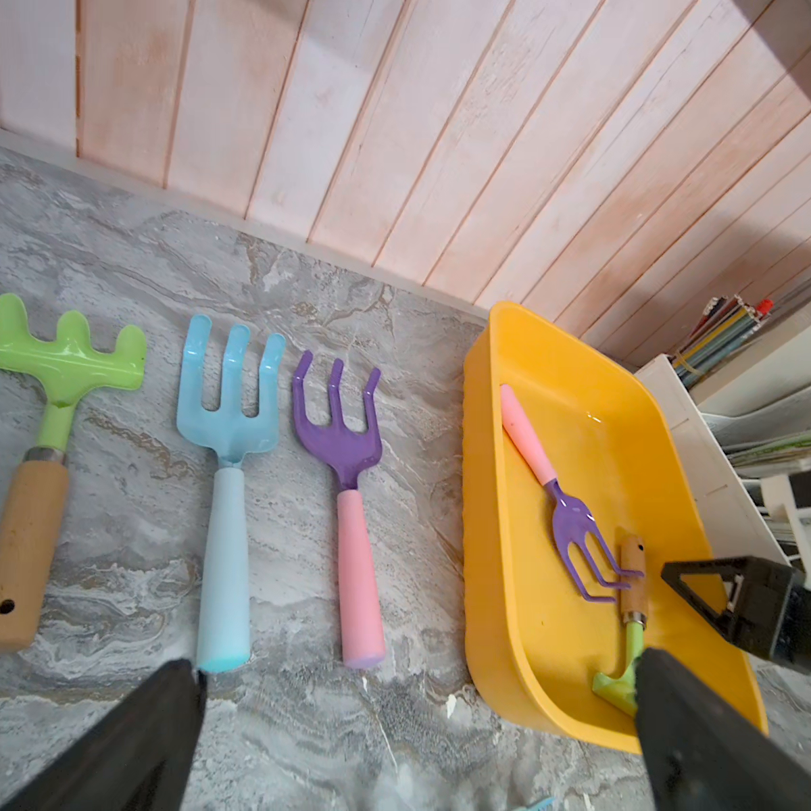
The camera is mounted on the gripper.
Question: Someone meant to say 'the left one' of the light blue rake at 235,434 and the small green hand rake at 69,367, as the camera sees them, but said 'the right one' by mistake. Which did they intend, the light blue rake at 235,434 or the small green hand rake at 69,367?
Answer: the small green hand rake

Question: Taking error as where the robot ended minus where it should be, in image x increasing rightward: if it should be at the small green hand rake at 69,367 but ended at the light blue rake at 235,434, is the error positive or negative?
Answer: positive

